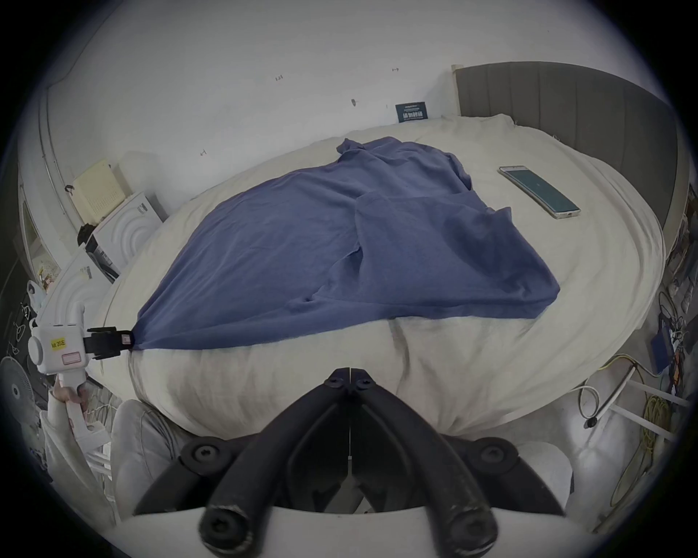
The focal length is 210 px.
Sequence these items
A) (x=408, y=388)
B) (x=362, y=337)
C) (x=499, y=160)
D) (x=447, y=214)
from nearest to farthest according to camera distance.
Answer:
(x=408, y=388)
(x=362, y=337)
(x=447, y=214)
(x=499, y=160)

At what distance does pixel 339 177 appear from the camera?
0.373 metres

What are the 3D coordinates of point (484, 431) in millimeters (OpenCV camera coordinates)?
(94, 105, 97)

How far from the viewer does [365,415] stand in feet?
0.240

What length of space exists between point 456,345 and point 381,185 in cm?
26.8

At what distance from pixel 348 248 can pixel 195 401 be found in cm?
24.5

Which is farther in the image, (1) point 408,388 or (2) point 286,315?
(2) point 286,315

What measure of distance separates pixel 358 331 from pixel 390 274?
5.9 centimetres

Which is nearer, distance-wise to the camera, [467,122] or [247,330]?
[247,330]

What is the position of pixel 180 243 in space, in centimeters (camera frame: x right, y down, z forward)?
(-48.6, -10.4, 46.3)

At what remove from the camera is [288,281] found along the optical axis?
0.737ft

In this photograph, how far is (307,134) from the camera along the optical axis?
3.169 feet

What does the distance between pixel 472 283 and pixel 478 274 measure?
0.013 metres

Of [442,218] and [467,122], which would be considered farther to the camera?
[467,122]

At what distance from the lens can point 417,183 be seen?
29.1cm

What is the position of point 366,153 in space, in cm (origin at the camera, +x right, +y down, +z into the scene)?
(3.8, -26.5, 38.4)

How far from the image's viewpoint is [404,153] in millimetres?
376

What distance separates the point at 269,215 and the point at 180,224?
614mm

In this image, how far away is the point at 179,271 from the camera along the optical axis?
34.3cm

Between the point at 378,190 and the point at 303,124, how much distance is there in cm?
100.2

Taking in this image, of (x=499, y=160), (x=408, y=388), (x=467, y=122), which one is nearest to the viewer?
(x=408, y=388)

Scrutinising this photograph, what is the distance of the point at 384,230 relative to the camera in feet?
0.702

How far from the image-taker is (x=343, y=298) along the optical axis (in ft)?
0.614
